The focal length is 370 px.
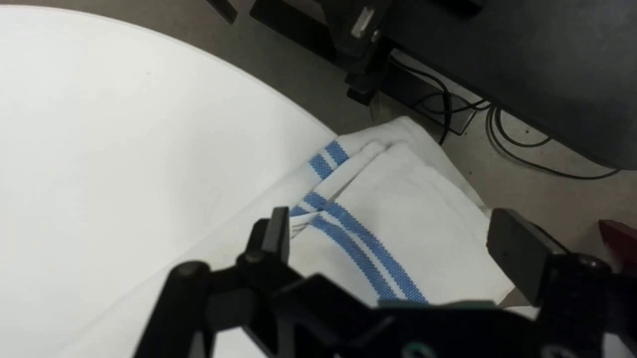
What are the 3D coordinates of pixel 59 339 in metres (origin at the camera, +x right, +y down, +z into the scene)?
(-0.218, 0.134, 0.307)

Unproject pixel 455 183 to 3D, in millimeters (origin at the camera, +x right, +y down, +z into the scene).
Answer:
(92, 2, 247)

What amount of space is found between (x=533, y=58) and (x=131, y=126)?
11.40 inches

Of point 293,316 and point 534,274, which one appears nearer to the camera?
point 293,316

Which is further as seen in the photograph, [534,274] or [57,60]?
[57,60]

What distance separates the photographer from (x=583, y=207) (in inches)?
37.90

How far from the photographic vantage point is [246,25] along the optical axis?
101.7cm

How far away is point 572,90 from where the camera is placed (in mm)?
232

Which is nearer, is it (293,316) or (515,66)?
(293,316)

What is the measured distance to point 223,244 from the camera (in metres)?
0.28

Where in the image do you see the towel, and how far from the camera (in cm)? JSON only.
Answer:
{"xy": [398, 199], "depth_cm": 25.8}

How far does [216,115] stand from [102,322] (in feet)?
0.64

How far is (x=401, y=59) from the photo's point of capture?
0.97 metres

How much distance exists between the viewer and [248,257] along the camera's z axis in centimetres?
11.4

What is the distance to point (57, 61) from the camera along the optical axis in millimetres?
287

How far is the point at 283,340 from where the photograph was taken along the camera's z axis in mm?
99

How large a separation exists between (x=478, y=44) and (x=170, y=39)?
0.22 m

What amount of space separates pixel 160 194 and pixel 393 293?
0.632 ft
